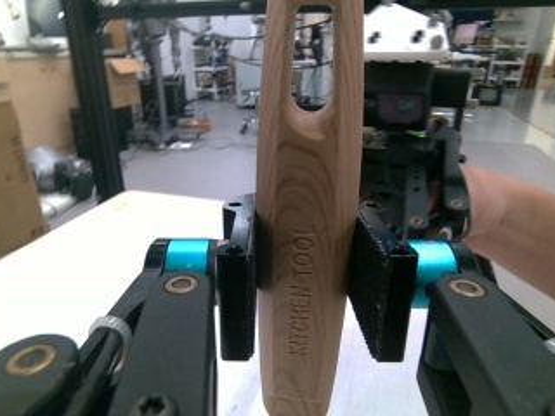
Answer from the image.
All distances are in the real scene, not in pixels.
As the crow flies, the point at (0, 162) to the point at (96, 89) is 0.72 meters.
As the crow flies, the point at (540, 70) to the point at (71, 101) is 5.61 meters.
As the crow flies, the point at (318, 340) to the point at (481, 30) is 6.48 meters.
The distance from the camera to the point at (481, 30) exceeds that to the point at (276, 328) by 5.24 meters.
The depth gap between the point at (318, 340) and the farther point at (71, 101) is 2.97 meters.
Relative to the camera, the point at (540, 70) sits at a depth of 5.04 meters.
